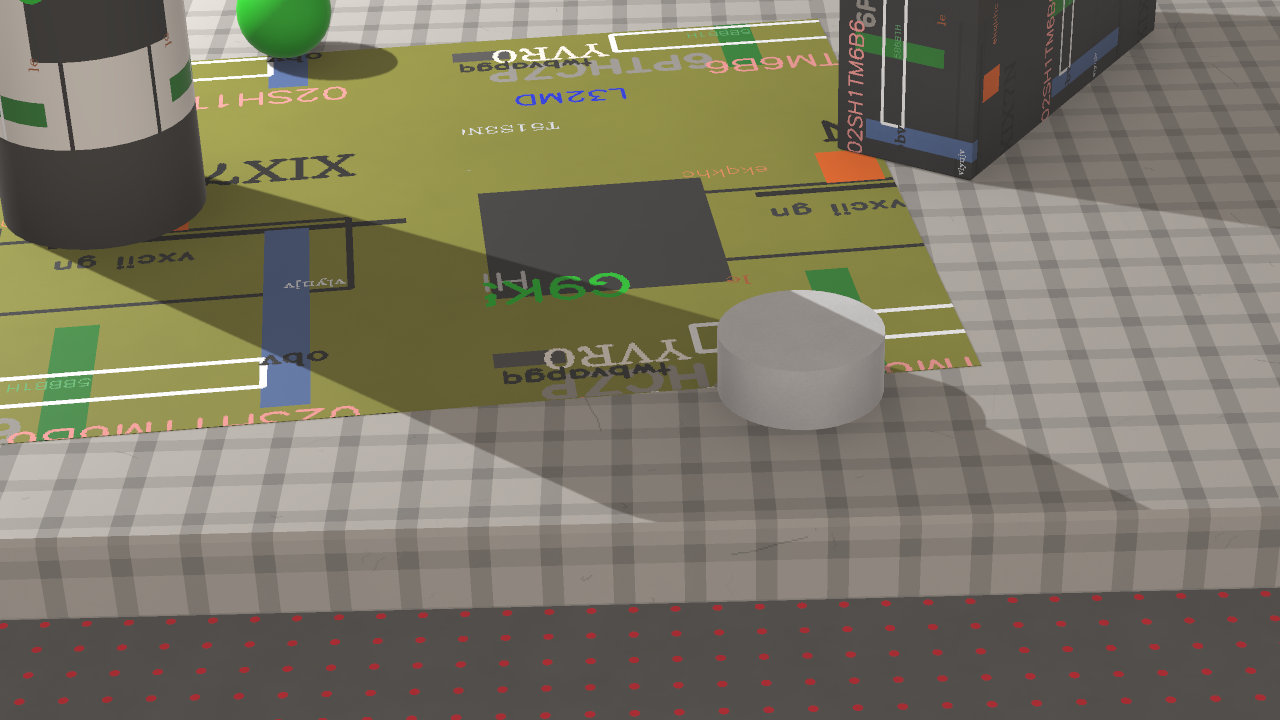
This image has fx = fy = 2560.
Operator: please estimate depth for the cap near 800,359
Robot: 80.8 cm
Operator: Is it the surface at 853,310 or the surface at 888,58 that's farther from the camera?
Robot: The surface at 888,58
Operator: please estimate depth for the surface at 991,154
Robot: 97.6 cm
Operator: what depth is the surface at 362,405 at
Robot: 83.3 cm
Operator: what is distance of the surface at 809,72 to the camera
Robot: 106.1 cm
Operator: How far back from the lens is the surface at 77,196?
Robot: 92.5 cm
